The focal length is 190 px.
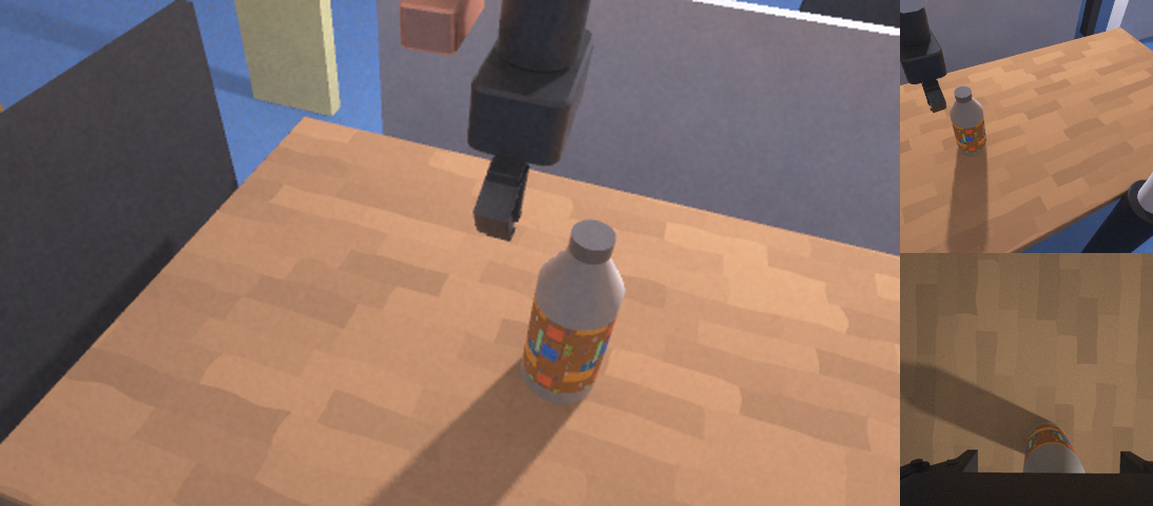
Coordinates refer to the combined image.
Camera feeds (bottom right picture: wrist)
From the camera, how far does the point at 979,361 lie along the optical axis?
292 millimetres

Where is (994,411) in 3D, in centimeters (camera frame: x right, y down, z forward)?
(-4.8, 4.9, 29.2)

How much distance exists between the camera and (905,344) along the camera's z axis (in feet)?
0.97

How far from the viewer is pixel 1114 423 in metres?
0.28

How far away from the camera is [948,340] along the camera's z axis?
0.960ft

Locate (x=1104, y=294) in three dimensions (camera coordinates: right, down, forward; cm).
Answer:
(11.8, -12.9, 28.2)

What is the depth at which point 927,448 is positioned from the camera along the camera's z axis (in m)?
0.30

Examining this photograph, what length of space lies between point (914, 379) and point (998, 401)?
0.432 ft

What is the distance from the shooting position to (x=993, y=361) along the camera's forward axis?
29.1cm

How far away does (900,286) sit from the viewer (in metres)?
0.29

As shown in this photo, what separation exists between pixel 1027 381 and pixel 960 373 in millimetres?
103

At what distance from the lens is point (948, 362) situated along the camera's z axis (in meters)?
0.29

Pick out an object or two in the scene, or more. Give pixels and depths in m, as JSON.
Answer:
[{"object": "bottle", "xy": [1049, 451], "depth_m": 0.179}]

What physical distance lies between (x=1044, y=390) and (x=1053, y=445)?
0.11 meters

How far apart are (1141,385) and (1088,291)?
0.544 ft
